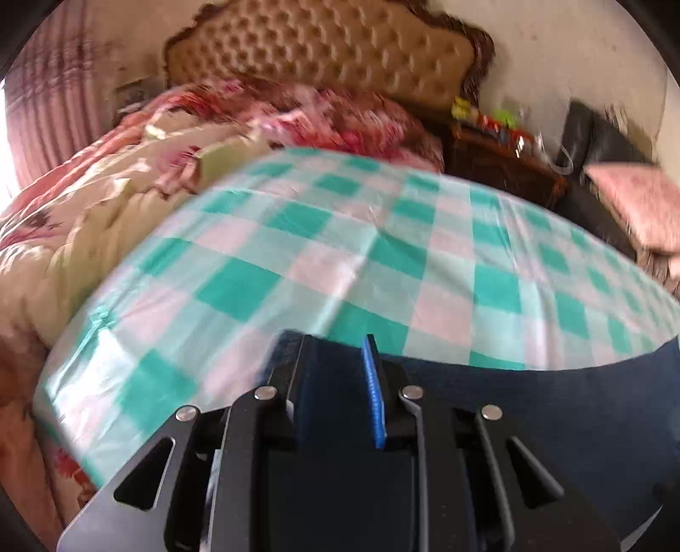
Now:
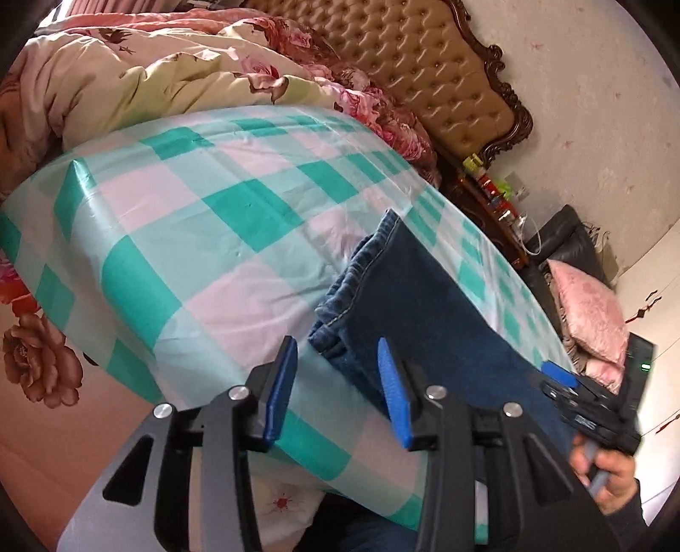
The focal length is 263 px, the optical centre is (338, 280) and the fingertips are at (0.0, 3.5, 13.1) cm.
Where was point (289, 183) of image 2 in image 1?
[183, 333]
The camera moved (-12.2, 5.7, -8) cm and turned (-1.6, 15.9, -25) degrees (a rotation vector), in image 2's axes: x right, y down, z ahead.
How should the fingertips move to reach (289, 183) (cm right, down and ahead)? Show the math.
Same point in image 1: (183, 333)
Lens distortion: too large to triangulate
Estimated depth ≈ 21.5 cm
Right of the camera ≈ -4.2 cm
Down from the camera ≈ -8.4 cm
Offset = (right, down, depth) − fingertips = (-4.2, -8.4, 21.5) − (0.0, 3.5, 13.1) = (-4.2, -11.9, 8.4) cm
Between the fingers? no
